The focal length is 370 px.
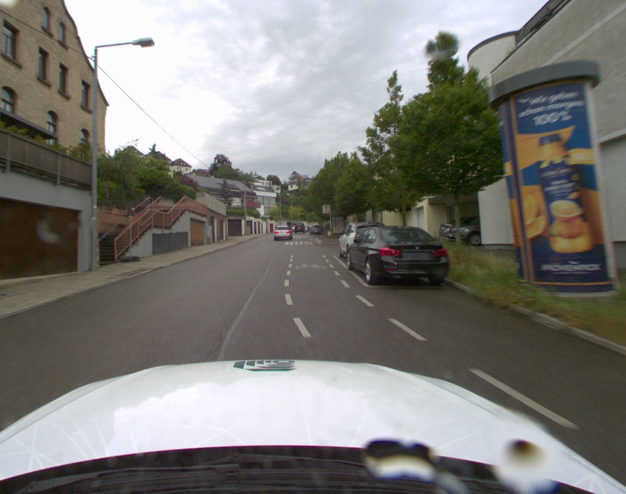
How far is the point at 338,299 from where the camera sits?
24.7 ft

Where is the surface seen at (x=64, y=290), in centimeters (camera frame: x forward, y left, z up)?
(853, 619, -108)

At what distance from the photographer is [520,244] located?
7.38m

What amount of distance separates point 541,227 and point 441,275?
241 cm

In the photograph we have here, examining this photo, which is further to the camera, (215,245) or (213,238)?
(213,238)

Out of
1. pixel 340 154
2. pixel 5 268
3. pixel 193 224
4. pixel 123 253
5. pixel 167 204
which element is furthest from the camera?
pixel 340 154

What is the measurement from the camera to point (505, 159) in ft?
24.6

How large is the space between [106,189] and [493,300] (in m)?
19.5

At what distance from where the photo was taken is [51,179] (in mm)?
11033

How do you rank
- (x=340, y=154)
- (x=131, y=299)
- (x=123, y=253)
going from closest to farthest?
1. (x=131, y=299)
2. (x=123, y=253)
3. (x=340, y=154)

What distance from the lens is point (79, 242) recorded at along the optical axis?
12.7m

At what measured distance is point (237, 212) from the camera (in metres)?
52.4

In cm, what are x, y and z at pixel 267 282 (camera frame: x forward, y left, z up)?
(942, 122, -88)

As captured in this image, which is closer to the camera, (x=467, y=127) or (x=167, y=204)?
(x=467, y=127)

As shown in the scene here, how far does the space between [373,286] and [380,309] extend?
250 centimetres

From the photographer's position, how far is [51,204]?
36.1 feet

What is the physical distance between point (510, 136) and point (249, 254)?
14074mm

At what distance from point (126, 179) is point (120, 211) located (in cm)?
214

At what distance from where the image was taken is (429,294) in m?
8.39

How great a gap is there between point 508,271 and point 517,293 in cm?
176

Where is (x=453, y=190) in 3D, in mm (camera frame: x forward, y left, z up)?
(11697, -4052, 1693)

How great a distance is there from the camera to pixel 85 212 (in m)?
12.9

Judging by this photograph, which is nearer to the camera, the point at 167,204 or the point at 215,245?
the point at 215,245
